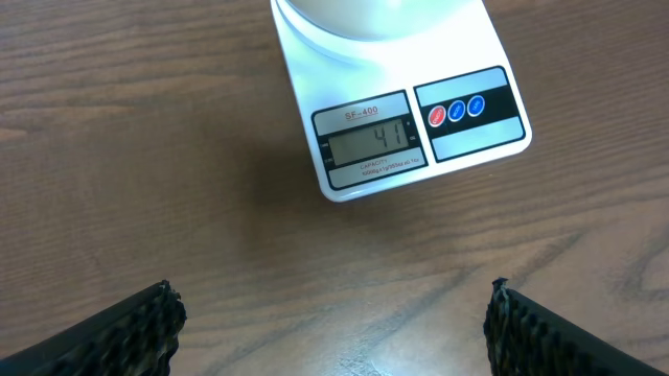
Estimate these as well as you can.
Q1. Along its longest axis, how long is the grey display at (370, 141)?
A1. 5.1cm.

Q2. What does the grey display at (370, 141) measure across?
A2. 1.9cm.

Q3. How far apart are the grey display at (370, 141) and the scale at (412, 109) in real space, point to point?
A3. 3.7cm.

